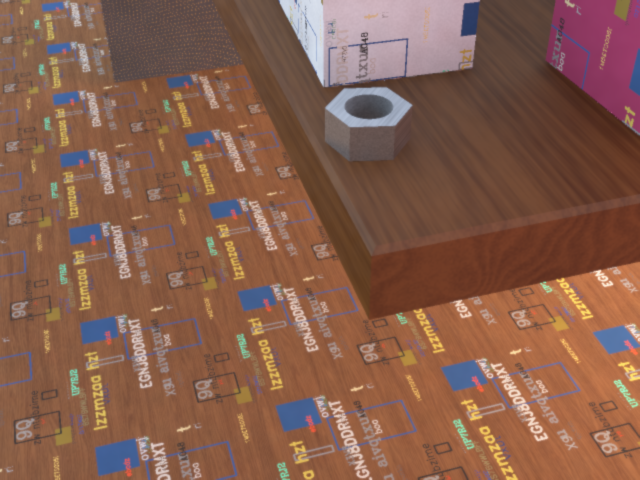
Q: Which is at less depth: the nut seen at (x=368, y=132) or the surface at (x=610, y=405)?
A: It looks like the nut seen at (x=368, y=132) is nearer.
Q: I want to know how far the surface at (x=388, y=467) is from the camera. Answer in centimeters.
A: 130 centimeters.
Q: Depth reading at the surface at (x=22, y=70)? Answer in centimeters.
A: Roughly 228 centimeters from the viewpoint.
Q: In this picture, how far from the camera is the surface at (x=354, y=51)? Answer in centimeters.
A: It's roughly 33 centimeters from the lens.
Q: How far would I have to move to get from the nut seen at (x=368, y=132) to the surface at (x=610, y=405) in a straight line? Answer in centimeters.
A: Looks like 122 centimeters.
